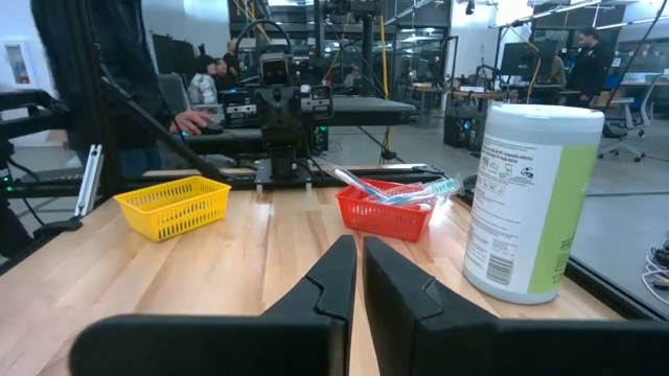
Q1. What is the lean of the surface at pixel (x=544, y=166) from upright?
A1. 1°.

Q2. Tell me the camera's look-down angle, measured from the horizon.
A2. 20°.

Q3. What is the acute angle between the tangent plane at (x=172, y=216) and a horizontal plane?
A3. 84°.

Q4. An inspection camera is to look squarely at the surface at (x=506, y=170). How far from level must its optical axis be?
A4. 2°.

